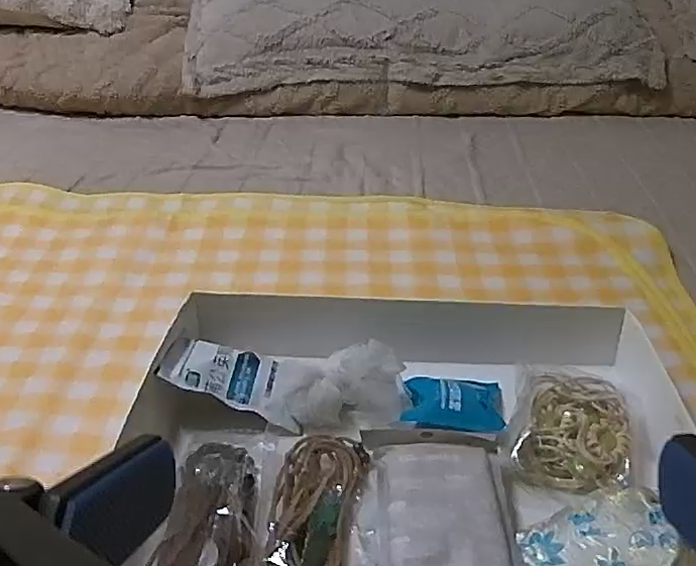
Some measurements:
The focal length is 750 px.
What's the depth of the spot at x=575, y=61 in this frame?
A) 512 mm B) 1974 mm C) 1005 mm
C
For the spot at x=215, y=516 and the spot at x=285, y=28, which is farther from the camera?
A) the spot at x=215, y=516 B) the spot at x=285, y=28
B
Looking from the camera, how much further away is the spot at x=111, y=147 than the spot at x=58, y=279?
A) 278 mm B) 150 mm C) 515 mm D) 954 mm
A
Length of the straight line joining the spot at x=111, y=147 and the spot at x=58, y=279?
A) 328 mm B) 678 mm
A
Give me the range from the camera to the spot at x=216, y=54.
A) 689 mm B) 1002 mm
B
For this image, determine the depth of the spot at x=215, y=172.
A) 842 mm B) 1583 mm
A
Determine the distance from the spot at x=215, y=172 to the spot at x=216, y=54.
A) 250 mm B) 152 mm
A
